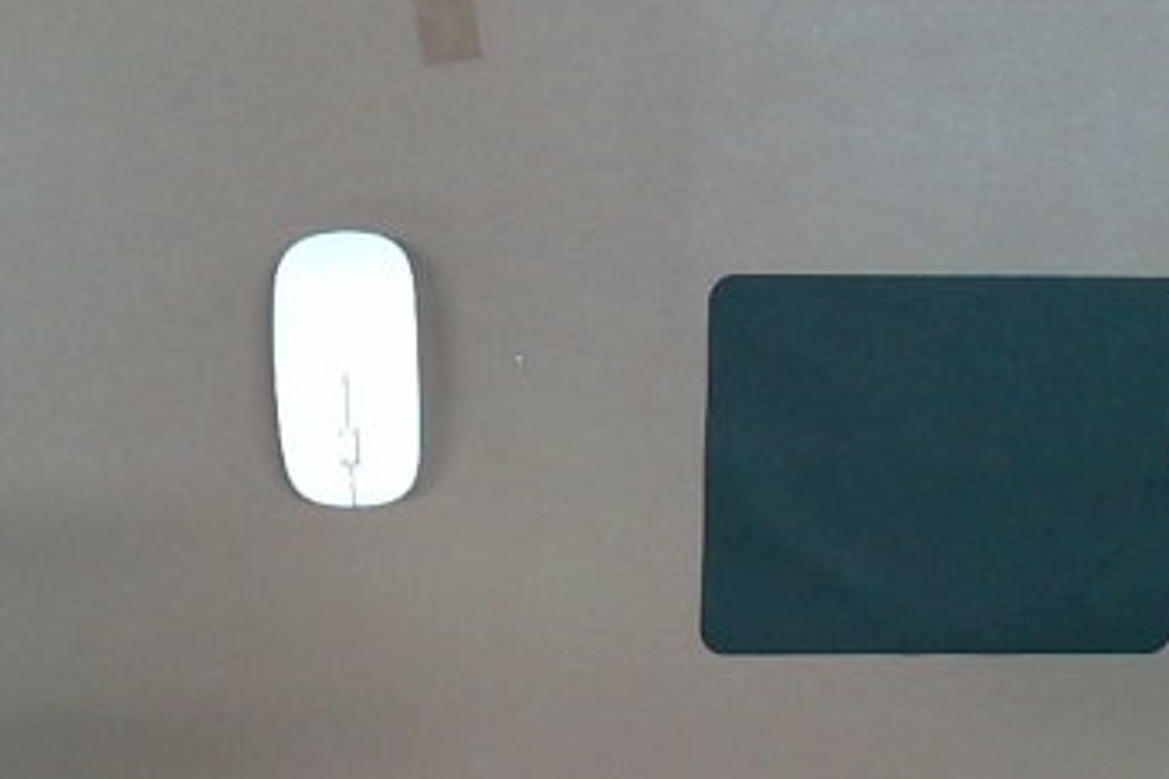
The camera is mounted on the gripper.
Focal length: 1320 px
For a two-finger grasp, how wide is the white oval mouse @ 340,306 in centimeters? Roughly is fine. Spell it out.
six centimetres
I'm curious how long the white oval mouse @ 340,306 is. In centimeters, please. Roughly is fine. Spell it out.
eleven centimetres
